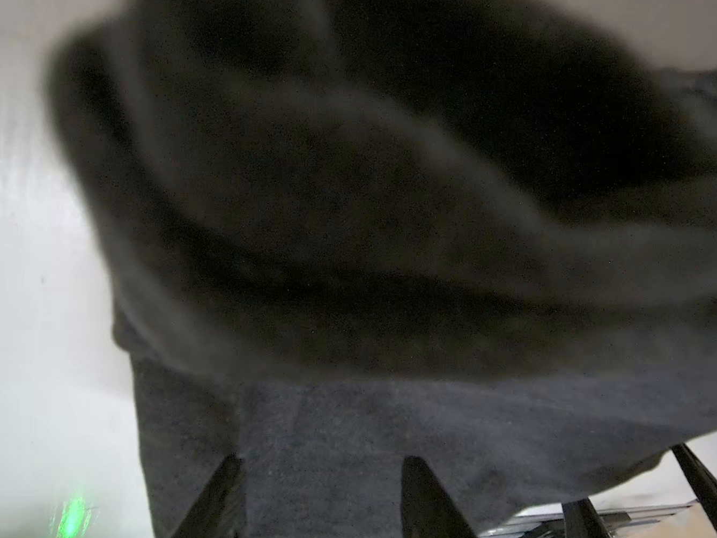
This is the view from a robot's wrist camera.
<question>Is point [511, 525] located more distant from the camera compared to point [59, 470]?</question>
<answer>yep</answer>
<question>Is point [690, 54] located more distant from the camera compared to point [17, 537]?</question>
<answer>nope</answer>
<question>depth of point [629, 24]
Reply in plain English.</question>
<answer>It's roughly 10.5 cm from the lens.</answer>
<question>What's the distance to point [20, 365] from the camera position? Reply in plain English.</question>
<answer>Around 11.4 cm.</answer>
